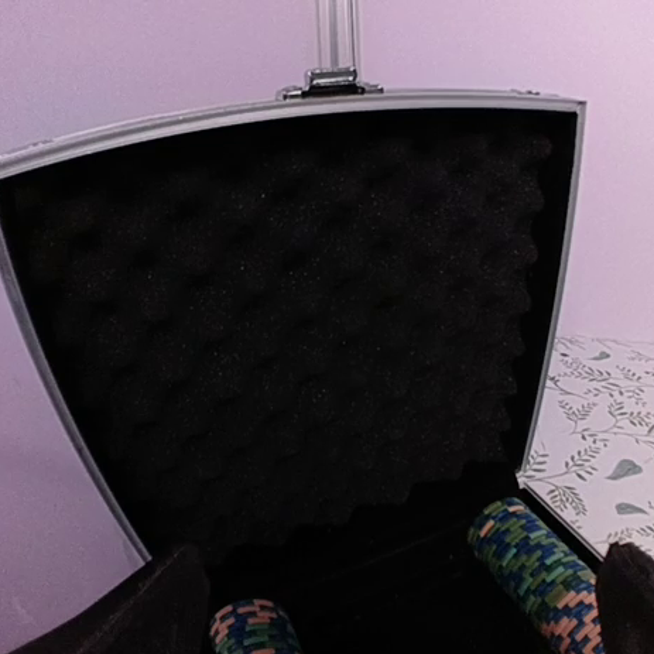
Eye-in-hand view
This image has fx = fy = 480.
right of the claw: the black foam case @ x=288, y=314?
No
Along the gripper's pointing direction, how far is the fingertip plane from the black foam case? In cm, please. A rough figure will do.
I'd say 8 centimetres.
